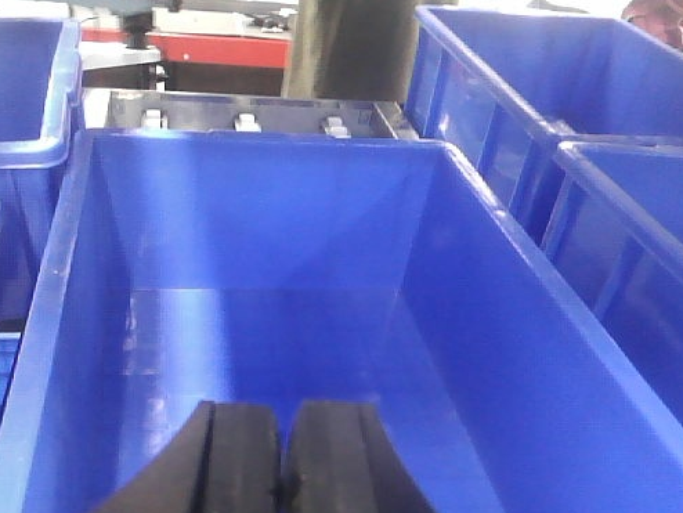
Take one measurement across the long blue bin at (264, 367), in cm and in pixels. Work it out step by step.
Physical size ≈ 35.1 cm
Endpoints: (24, 337), (674, 418)
Size in the image = √((674 − 24)² + (418 − 337)²) = 655 px
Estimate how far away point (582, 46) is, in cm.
111.6
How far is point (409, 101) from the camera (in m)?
1.057
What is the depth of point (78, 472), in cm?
42.7
